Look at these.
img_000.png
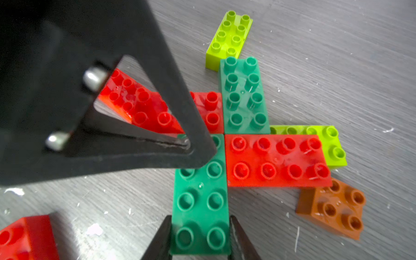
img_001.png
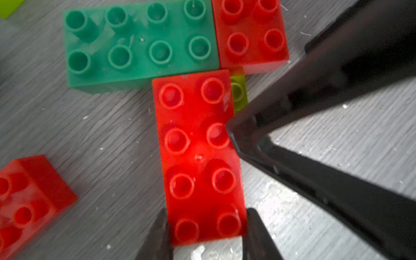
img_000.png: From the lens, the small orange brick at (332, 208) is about 11 centimetres away.
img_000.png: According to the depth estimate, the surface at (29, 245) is 9 centimetres from the camera.
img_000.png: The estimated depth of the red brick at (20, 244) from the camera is 9 centimetres.
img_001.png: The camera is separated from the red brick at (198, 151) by 8 centimetres.
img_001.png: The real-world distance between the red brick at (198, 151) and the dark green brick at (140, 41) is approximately 5 centimetres.
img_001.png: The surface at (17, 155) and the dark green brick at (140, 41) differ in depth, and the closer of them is the dark green brick at (140, 41).
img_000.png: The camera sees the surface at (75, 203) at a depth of 12 centimetres.
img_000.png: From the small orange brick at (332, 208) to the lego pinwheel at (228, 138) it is 8 centimetres.
